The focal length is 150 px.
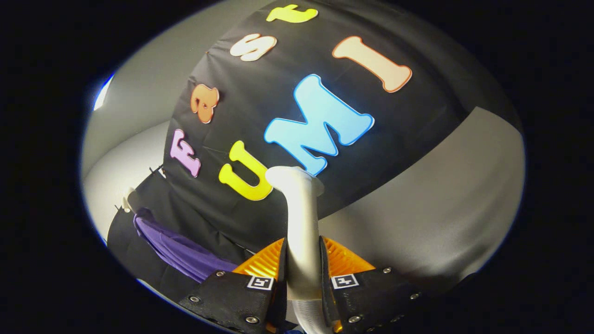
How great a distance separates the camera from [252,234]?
3.007 ft

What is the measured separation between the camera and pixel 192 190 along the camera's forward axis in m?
0.897

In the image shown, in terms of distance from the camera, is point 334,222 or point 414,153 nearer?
point 334,222

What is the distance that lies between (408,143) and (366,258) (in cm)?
48.6

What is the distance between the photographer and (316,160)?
600 millimetres

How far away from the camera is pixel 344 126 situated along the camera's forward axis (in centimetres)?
50.3

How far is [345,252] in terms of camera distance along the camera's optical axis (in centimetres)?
10.4

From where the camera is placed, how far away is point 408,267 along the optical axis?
0.120 m

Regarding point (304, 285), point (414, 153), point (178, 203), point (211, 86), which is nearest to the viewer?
point (304, 285)

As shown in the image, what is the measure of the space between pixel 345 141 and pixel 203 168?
819 millimetres

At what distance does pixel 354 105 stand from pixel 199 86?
2.629ft

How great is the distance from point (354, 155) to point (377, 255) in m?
0.437

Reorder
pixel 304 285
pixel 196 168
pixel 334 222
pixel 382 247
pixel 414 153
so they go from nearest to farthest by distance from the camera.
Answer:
pixel 304 285, pixel 382 247, pixel 334 222, pixel 414 153, pixel 196 168

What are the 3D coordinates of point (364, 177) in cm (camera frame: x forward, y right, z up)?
(57.5, 24.6, -2.3)

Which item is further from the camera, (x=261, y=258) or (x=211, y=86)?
(x=211, y=86)

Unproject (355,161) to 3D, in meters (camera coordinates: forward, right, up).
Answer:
(0.555, 0.203, 0.050)

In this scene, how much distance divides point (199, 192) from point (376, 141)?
43.73 inches

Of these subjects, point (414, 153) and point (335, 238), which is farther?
point (414, 153)

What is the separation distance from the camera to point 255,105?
554 mm

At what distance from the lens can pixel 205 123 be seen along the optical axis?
25.96 inches

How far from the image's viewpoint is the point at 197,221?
3.035 ft

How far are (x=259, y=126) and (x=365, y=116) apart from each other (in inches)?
16.54

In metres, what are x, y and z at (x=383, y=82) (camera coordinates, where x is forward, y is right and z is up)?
(0.374, 0.274, 0.352)
